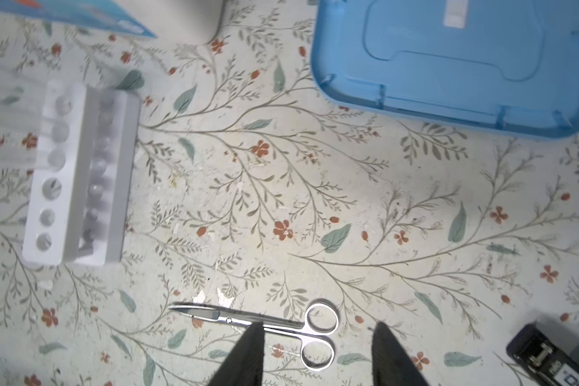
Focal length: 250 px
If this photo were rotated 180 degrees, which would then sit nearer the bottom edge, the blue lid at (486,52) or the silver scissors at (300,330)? the blue lid
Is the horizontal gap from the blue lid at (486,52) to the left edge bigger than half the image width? yes
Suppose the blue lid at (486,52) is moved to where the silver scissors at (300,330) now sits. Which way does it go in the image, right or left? left
